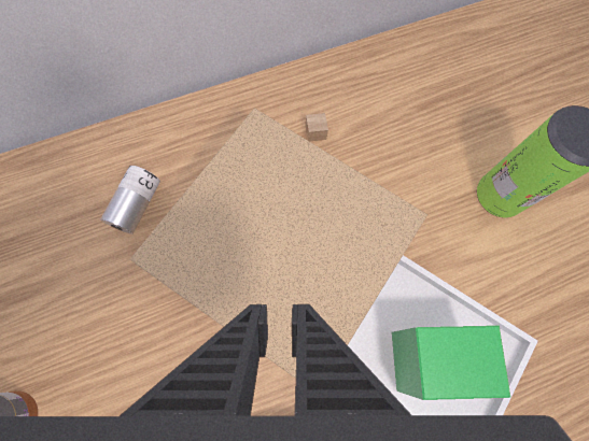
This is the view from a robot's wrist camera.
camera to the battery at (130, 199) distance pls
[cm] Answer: 40 cm
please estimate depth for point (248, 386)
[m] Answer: 0.12 m
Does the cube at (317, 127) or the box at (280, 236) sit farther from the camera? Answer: the cube
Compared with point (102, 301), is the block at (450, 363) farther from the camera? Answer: nope
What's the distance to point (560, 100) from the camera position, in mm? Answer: 484 mm
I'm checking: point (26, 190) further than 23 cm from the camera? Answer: yep
